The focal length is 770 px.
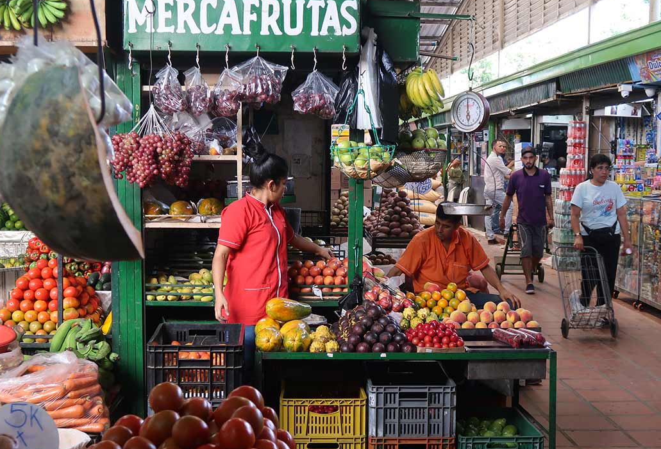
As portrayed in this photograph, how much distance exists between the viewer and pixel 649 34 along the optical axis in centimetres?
975

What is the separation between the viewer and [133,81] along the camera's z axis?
17.1ft

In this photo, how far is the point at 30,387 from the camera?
396cm

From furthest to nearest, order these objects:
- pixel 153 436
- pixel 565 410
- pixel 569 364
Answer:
pixel 569 364 → pixel 565 410 → pixel 153 436

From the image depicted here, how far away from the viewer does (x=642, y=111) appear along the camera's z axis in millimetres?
11655

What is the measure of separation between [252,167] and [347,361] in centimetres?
153

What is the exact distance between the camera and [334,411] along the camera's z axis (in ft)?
14.6

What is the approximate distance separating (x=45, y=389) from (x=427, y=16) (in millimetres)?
3324

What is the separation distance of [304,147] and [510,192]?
4749 millimetres

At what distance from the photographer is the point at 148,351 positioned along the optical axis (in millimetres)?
4340

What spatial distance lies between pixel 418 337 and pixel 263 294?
3.49ft

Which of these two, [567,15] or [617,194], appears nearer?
[617,194]

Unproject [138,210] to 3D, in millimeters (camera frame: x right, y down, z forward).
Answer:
(-1275, -95, 5144)

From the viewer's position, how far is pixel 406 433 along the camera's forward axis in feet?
14.7

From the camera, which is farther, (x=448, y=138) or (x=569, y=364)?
(x=448, y=138)

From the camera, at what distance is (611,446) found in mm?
5195

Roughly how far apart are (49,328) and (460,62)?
1832 cm

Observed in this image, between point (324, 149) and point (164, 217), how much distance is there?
6.79 feet

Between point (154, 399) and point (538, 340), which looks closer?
point (154, 399)

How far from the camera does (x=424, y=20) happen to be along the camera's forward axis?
587 cm

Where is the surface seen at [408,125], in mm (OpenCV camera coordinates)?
(587, -748, 5882)

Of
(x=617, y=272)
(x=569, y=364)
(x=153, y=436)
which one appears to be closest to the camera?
(x=153, y=436)

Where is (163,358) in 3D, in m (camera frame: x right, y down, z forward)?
(-0.94, 0.76, 4.35)
